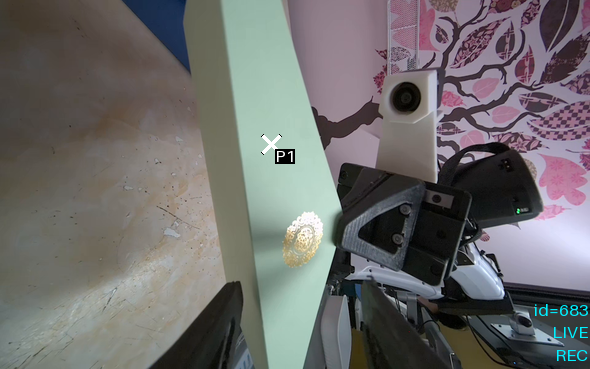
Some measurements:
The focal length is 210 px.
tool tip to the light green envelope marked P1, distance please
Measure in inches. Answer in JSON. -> {"estimate_in": 2.6}
